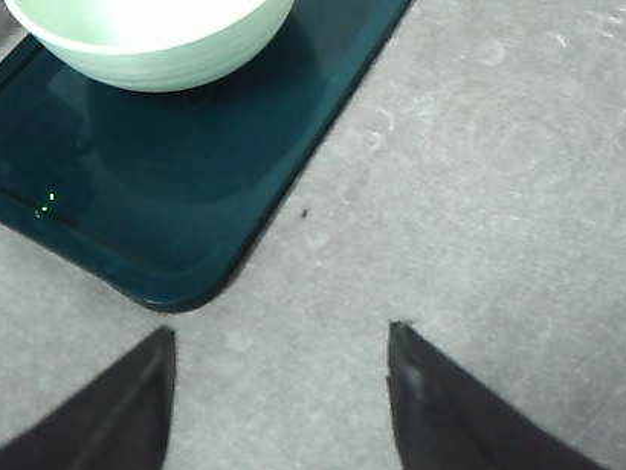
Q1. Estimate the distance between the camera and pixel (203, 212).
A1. I'd estimate 286 mm.

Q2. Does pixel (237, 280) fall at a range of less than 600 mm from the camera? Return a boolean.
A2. True

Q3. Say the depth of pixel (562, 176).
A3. I'd say 286 mm.

